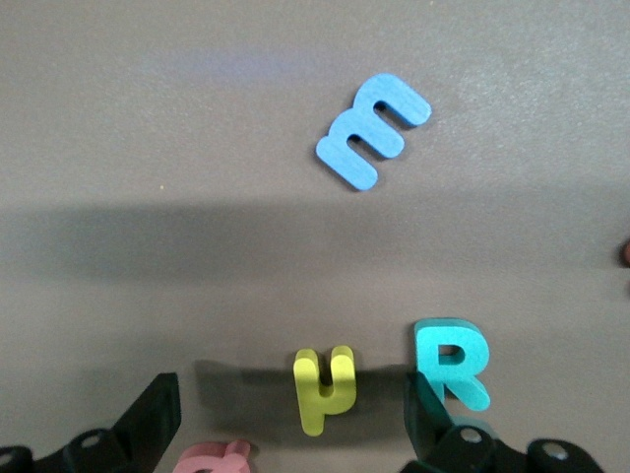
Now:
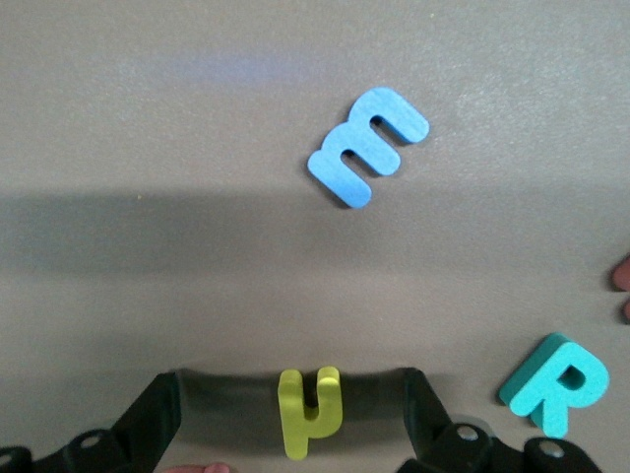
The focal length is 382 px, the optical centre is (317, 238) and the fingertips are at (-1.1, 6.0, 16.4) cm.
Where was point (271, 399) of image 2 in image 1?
[287, 378]
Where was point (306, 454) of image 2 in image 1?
[322, 431]
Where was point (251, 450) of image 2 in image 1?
[269, 428]
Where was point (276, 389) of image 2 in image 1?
[292, 368]
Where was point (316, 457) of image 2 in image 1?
[328, 450]
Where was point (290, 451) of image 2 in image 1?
[307, 427]
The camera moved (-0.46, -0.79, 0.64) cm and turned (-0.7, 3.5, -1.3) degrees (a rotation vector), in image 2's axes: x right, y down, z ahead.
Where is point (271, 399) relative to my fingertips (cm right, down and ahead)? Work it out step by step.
In image 1: (287, 378)
Lens distortion: small
With the camera's turn undone = (287, 378) rotated by (0.7, -3.5, 1.3) degrees = (260, 373)
Disparity in y = 373 − 399 = -26 px
Pixels from centre = 373 − 238 = 135 px
Depth = (focal length × move down − pixels from centre × move ahead) / disparity = (382 × (-0.79) − 135 × 0.64) / (-26) = (-301.78 − 86.4) / (-26) = -388.18 / (-26) = 14.9 cm
Right of the camera = (x − centre x) × depth / focal length = (271 − 317) × 14.9 / 382 = -1.8 cm
Down from the camera = (y − centre y) × depth / focal length = (399 − 238) × 14.9 / 382 = 6.3 cm
Offset = (right, down, depth) − fingertips = (-1.8, 6.3, 14.9) − (-1.1, 6.0, 16.4) = (-0.7, 0.3, -1.5) cm
Would closing now pinch that exact spot? yes
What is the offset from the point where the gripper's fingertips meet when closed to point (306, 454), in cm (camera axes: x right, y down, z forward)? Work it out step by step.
In image 1: (322, 431)
Lens distortion: small
With the camera's turn undone = (322, 431) rotated by (0.7, -3.5, 1.3) degrees = (294, 425)
Disparity in y = 425 − 454 = -29 px
Pixels from centre = 425 − 238 = 187 px
Depth = (focal length × move down − pixels from centre × move ahead) / disparity = (382 × (-0.79) − 187 × 0.64) / (-29) = (-301.78 − 119.68) / (-29) = -421.46 / (-29) = 14.5 cm
Right of the camera = (x − centre x) × depth / focal length = (306 − 317) × 14.5 / 382 = -0.4 cm
Down from the camera = (y − centre y) × depth / focal length = (454 − 238) × 14.5 / 382 = 8.2 cm
Offset = (right, down, depth) − fingertips = (-0.4, 8.2, 14.5) − (-1.1, 6.0, 16.4) = (0.7, 2.2, -1.9) cm
Would closing now pinch that exact spot? no
